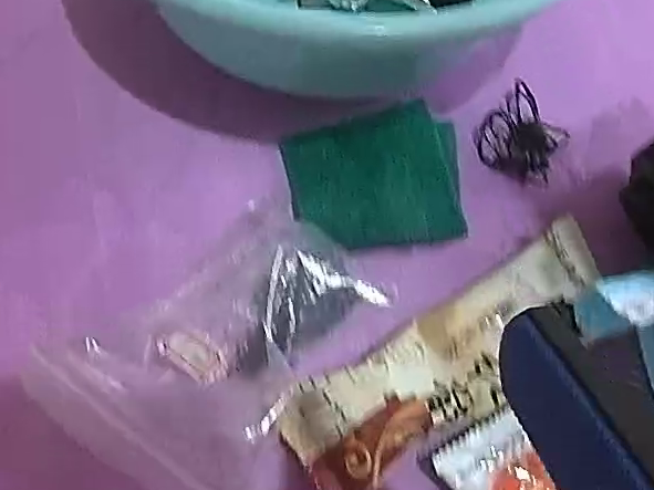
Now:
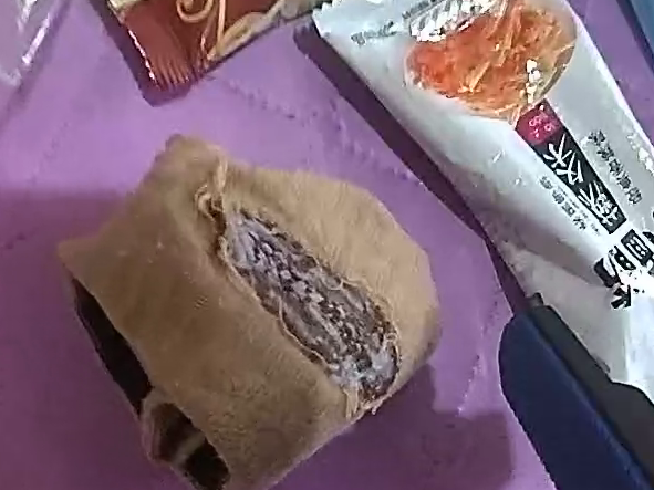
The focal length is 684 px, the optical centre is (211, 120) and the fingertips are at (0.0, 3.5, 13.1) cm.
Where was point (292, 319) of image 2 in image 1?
out of view
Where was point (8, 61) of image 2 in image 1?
out of view
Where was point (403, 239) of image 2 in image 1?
out of view
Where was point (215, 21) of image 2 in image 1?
[371, 474]
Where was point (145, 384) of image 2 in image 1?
out of view
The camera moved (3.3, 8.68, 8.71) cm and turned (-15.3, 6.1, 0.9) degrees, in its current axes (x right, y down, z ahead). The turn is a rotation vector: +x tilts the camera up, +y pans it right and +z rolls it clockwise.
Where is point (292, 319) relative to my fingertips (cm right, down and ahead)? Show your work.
Same point in image 1: out of view, so can't triangulate
Estimated depth ≈ 11.6 cm
Right of the camera = (x - centre x) · depth / focal length = (292 - 211) · 11.6 / 684 = 1.4 cm
Down from the camera = (y - centre y) · depth / focal length = (319 - 120) · 11.6 / 684 = 3.4 cm
From the fingertips = (right, down, depth) - fingertips = (1.4, 3.4, 11.6) - (0.0, 3.5, 13.1) = (1.4, -0.1, -1.5) cm
Would closing now pinch that exact spot? yes
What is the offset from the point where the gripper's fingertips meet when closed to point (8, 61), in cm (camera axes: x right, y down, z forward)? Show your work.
Same point in image 1: out of view, so can't triangulate
Estimated depth ≈ 15.1 cm
Right of the camera ≈ -4.6 cm
Down from the camera ≈ -1.4 cm
From the fingertips = (right, down, depth) - fingertips = (-4.6, -1.4, 15.1) - (0.0, 3.5, 13.1) = (-4.6, -4.9, 2.0) cm
Would closing now pinch that exact spot? no
